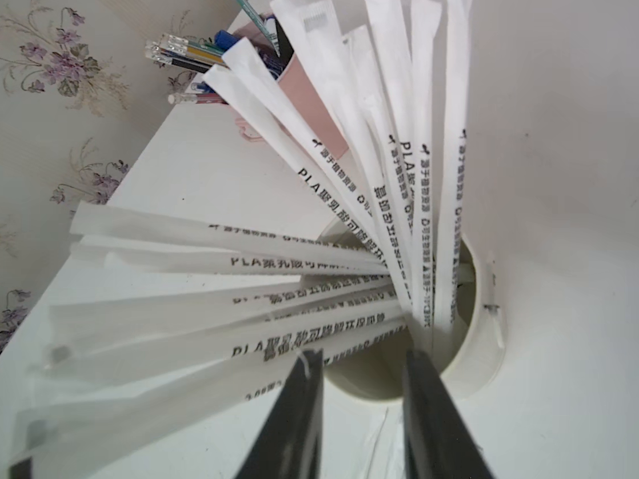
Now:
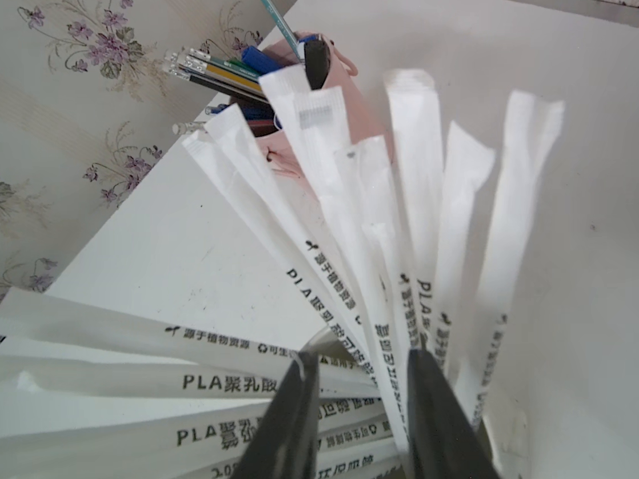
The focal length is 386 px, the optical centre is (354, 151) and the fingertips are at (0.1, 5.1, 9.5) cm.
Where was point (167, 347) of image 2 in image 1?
[212, 239]
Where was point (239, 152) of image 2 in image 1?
[253, 75]
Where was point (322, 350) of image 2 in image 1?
[333, 240]
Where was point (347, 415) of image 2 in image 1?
[360, 285]
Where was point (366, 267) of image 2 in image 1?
[363, 137]
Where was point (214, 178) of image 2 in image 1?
[233, 103]
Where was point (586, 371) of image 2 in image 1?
[536, 238]
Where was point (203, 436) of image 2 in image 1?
[252, 298]
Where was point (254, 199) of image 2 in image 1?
[267, 115]
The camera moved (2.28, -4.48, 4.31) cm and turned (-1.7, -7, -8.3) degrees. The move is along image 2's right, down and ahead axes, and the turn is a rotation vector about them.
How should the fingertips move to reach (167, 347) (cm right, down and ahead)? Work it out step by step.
Match in image 1: (212, 239)
Lens distortion: small
With the camera's turn undone = (212, 239) rotated by (1.7, 7, 8.3) degrees = (254, 207)
Shift in y = 207 - 347 = -140 px
Pixels from centre = 207 - 151 = 56 px
Depth = (focal length · move down - pixels from centre · move ahead) / shift = (386 · (-4.48) - 56 · 4.31) / (-140) = (-1729.28 - 241.36) / (-140) = -1970.64 / (-140) = 14.1 cm
Right of the camera ≈ -6.9 cm
Down from the camera ≈ 6.7 cm
From the fingertips = (right, down, depth) - fingertips = (-6.9, 6.7, 14.1) - (0.1, 5.1, 9.5) = (-7.0, 1.6, 4.6) cm
Between the fingers? no
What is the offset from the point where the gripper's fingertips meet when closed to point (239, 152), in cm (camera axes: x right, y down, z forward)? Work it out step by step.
Match in image 1: (253, 75)
Lens distortion: small
With the camera's turn undone = (253, 75) rotated by (1.7, 7, 8.3) degrees = (314, 55)
Shift in y = 55 - 152 = -97 px
Pixels from centre = 55 - 151 = -96 px
Depth = (focal length · move down - pixels from centre · move ahead) / shift = (386 · (-4.48) - (-96) · 4.31) / (-97) = (-1729.28 - (-413.76)) / (-97) = -1315.52 / (-97) = 13.6 cm
Right of the camera = (x - centre x) · depth / focal length = (239 - 354) · 13.6 / 386 = -4.1 cm
Down from the camera = (y - centre y) · depth / focal length = (152 - 151) · 13.6 / 386 = 0.0 cm
From the fingertips = (right, down, depth) - fingertips = (-4.1, 0.0, 13.6) - (0.1, 5.1, 9.5) = (-4.2, -5.1, 4.1) cm
Between the fingers? no
